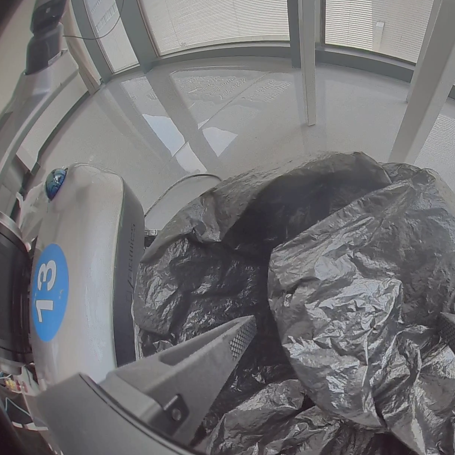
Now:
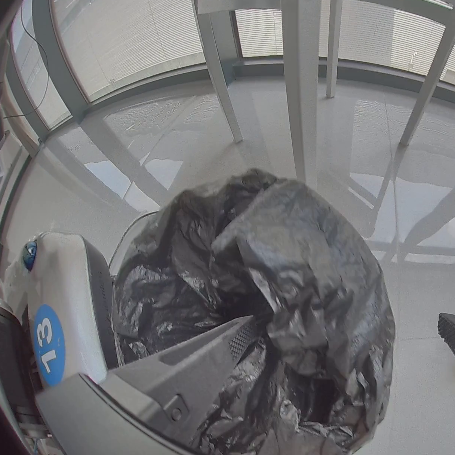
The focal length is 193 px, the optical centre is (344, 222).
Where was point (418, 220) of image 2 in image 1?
out of view
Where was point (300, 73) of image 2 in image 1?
[445, 68]
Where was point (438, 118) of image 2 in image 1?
out of view
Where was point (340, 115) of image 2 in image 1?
hidden
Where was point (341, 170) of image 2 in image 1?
hidden
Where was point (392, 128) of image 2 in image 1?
out of view
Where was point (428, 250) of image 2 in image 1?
out of view
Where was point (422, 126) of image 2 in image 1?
out of view
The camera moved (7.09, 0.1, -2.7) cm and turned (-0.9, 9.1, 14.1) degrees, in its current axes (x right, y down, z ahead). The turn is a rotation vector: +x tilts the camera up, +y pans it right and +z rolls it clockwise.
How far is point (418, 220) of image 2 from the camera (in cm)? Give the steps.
Match in image 1: out of view, so can't triangulate
Depth ≈ 43.7 cm
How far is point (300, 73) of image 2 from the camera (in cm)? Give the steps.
Match in image 1: (445, 68)
Lens distortion: too large to triangulate
Depth ≈ 15.2 cm
